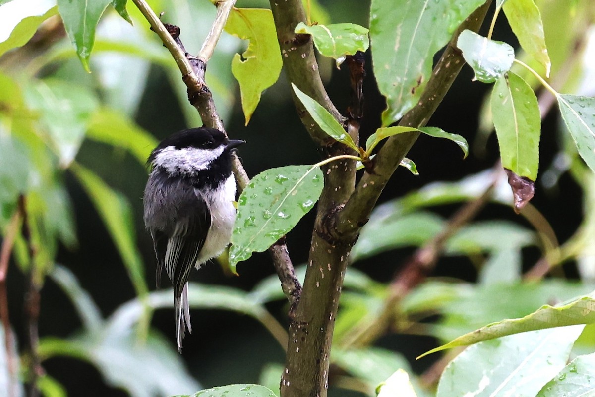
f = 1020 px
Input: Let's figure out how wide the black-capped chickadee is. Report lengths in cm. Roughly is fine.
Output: 5
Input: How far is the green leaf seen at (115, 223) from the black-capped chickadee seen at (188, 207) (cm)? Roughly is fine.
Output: 5
